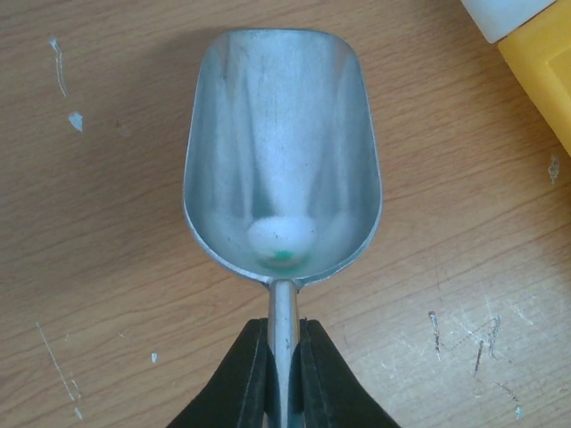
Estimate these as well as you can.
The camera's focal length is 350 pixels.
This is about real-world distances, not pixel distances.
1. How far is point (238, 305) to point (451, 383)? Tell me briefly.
Best guess: 10.9 cm.
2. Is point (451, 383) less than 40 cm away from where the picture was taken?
Yes
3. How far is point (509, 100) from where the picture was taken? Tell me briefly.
That's 16.3 cm.
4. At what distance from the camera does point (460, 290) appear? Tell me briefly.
About 16.4 cm.
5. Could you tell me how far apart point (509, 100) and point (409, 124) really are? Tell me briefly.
The distance is about 5.1 cm.
